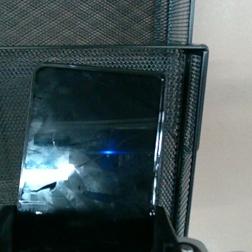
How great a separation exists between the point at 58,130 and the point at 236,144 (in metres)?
0.32

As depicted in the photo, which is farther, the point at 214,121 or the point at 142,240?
the point at 214,121

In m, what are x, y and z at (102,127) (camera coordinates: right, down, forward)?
(-0.013, 0.001, 0.146)

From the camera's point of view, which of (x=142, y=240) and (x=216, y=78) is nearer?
(x=142, y=240)

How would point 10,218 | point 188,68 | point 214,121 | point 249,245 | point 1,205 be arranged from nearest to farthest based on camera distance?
point 10,218, point 188,68, point 1,205, point 214,121, point 249,245

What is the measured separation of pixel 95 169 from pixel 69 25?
223 millimetres

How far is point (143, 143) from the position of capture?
0.480ft

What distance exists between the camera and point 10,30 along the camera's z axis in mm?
304

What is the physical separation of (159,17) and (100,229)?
0.23 m

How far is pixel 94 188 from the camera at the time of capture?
14.5 centimetres

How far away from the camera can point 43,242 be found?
143mm

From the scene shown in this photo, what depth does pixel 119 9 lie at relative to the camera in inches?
12.29

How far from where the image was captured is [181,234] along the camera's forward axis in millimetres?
253

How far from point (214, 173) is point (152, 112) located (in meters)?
0.29

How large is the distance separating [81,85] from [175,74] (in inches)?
4.04

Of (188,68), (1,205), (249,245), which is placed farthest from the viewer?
(249,245)

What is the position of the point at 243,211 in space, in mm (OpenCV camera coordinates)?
(180, 132, 439)

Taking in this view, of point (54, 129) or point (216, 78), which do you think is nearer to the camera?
point (54, 129)

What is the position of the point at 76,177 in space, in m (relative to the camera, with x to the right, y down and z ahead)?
(-0.026, 0.027, 0.145)

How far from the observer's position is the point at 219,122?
0.38 m

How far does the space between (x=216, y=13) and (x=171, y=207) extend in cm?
23.2

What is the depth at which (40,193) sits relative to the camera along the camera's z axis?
143 mm

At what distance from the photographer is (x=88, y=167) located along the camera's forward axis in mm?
145
